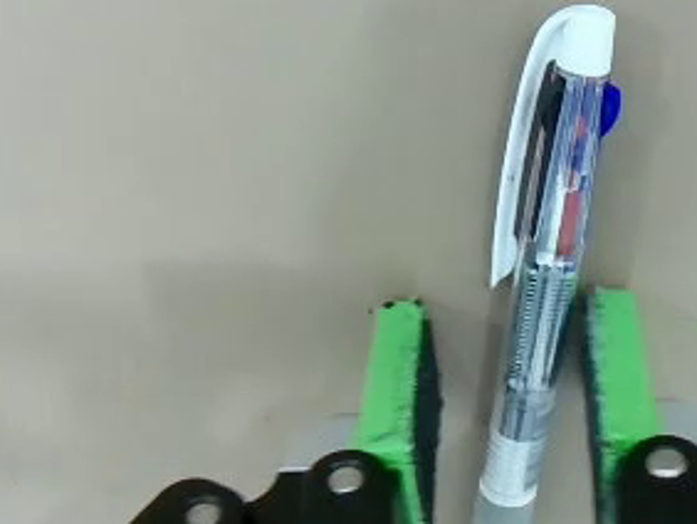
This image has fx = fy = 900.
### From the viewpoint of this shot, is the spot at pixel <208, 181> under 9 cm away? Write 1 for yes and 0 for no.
0

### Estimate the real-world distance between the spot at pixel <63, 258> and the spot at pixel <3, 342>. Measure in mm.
Just about 28 mm.

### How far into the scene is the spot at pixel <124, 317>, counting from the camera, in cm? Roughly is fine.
Its depth is about 16 cm.

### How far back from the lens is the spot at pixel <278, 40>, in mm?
128 mm.

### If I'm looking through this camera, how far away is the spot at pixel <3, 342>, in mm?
Maybe 170 mm.

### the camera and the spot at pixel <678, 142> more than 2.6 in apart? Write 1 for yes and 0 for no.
1

